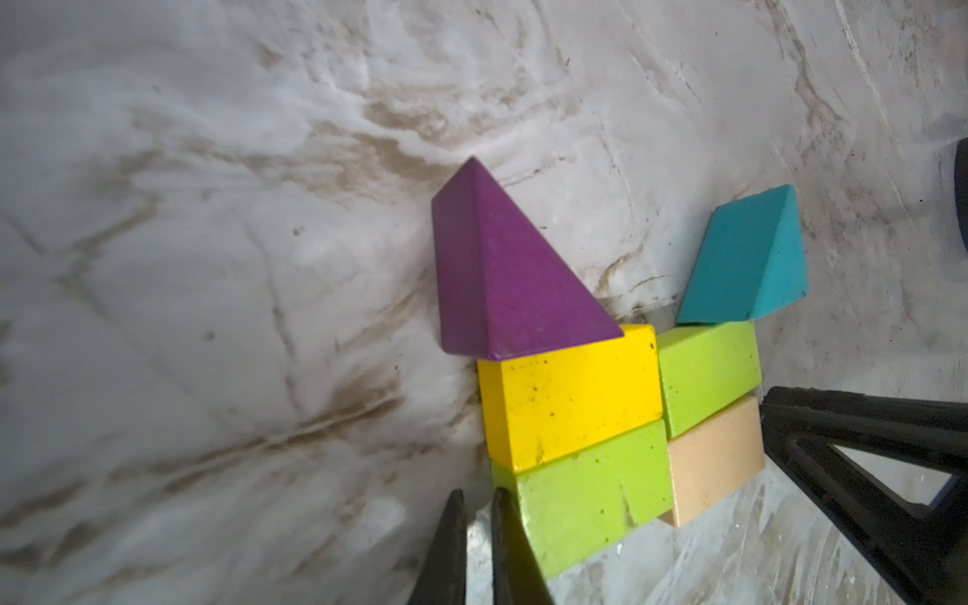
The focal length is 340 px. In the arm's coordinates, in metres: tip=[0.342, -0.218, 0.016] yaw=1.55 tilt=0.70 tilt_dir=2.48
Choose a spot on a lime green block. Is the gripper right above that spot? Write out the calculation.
Lime green block: pixel (591, 497)
Going straight down, the gripper lands at: (471, 499)
Error right in the picture ≈ 0.031 m
Error up in the picture ≈ 0.001 m
Picture right, in the arm's axes = (cos(yaw), sin(yaw)) = (cos(1.55), sin(1.55)) = (0.021, 1.000)
Picture up, in the arm's axes = (-sin(yaw), cos(yaw)) = (-1.000, 0.021)
Move = error right × picture right + error up × picture up = 0.031 × (0.021, 1.000) + 0.001 × (-1.000, 0.021) = (0.000, 0.031) m
Target = tip + move = (0.342, -0.218) + (0.000, 0.031) = (0.342, -0.187) m
Length of the move = √(0.000² + 0.031²) = 0.031 m
Lined up (within 0.02 m)? 0.031 ≥ 0.02, so no
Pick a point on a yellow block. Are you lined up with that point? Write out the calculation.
Yellow block: pixel (569, 397)
Going straight down, the gripper lands at: (471, 499)
Error right in the picture ≈ 0.022 m
Error up in the picture ≈ 0.028 m
Picture right, in the arm's axes = (cos(yaw), sin(yaw)) = (cos(1.55), sin(1.55)) = (0.021, 1.000)
Picture up, in the arm's axes = (-sin(yaw), cos(yaw)) = (-1.000, 0.021)
Move = error right × picture right + error up × picture up = 0.022 × (0.021, 1.000) + 0.028 × (-1.000, 0.021) = (-0.028, 0.023) m
Target = tip + move = (0.342, -0.218) + (-0.028, 0.023) = (0.314, -0.195) m
Length of the move = √((-0.028)² + 0.023²) = 0.036 m
Lined up (within 0.02 m)? 0.036 ≥ 0.02, so no
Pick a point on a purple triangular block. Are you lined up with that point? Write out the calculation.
Purple triangular block: pixel (503, 273)
Going straight down, the gripper lands at: (471, 499)
Error right in the picture ≈ -0.007 m, after correcting for the viewing angle (in raw pixels, the point is right of the landing spot)
Error up in the picture ≈ 0.057 m
Picture right, in the arm's axes = (cos(yaw), sin(yaw)) = (cos(1.55), sin(1.55)) = (0.021, 1.000)
Picture up, in the arm's axes = (-sin(yaw), cos(yaw)) = (-1.000, 0.021)
Move = error right × picture right + error up × picture up = -0.007 × (0.021, 1.000) + 0.057 × (-1.000, 0.021) = (-0.057, -0.006) m
Target = tip + move = (0.342, -0.218) + (-0.057, -0.006) = (0.285, -0.224) m
Length of the move = √((-0.057)² + (-0.006)²) = 0.057 m
Lined up (within 0.02 m)? 0.057 ≥ 0.02, so no
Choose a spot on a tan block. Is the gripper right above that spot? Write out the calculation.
Tan block: pixel (718, 461)
Going straight down, the gripper lands at: (471, 499)
Error right in the picture ≈ 0.095 m
Error up in the picture ≈ 0.001 m
Picture right, in the arm's axes = (cos(yaw), sin(yaw)) = (cos(1.55), sin(1.55)) = (0.021, 1.000)
Picture up, in the arm's axes = (-sin(yaw), cos(yaw)) = (-1.000, 0.021)
Move = error right × picture right + error up × picture up = 0.095 × (0.021, 1.000) + 0.001 × (-1.000, 0.021) = (0.001, 0.095) m
Target = tip + move = (0.342, -0.218) + (0.001, 0.095) = (0.343, -0.123) m
Length of the move = √(0.001² + 0.095²) = 0.095 m
Lined up (within 0.02 m)? 0.095 ≥ 0.02, so no
